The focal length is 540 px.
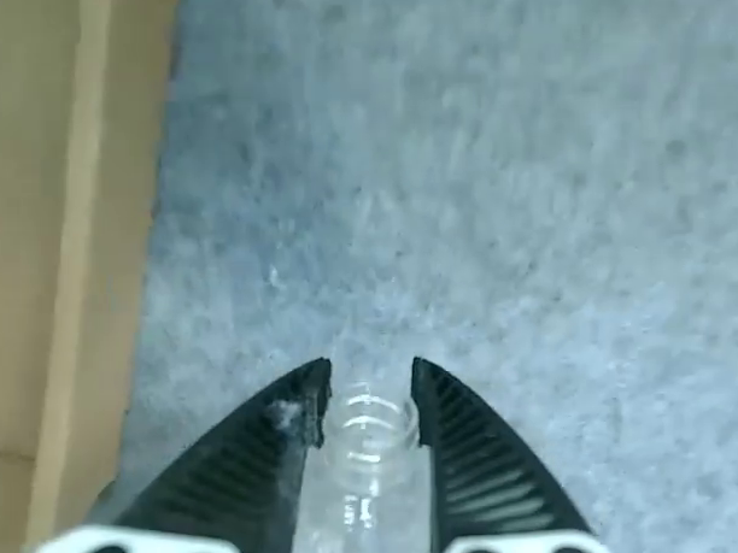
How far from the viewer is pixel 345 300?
0.16m

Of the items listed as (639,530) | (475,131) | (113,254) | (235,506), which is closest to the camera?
(235,506)

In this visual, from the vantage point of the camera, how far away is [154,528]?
7.6cm

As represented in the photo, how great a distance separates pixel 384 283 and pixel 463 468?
2.89 inches

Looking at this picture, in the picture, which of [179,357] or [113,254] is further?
[179,357]

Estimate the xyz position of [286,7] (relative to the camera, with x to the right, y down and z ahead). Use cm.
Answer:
(-2.2, -7.1, 14.4)

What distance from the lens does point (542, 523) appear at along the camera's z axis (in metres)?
0.08

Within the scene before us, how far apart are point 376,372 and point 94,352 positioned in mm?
75

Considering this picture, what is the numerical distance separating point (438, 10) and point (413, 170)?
42 millimetres

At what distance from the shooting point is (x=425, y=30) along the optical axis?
0.14 meters

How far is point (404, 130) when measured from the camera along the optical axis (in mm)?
150

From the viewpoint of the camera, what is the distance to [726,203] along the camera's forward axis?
0.15m

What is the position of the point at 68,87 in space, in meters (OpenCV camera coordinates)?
(-0.080, -0.050, 0.146)

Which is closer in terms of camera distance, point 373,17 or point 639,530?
point 373,17

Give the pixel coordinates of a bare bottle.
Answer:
(367,441)

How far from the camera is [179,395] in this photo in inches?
6.47

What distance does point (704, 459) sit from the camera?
0.17m

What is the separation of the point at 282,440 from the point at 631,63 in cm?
13.2
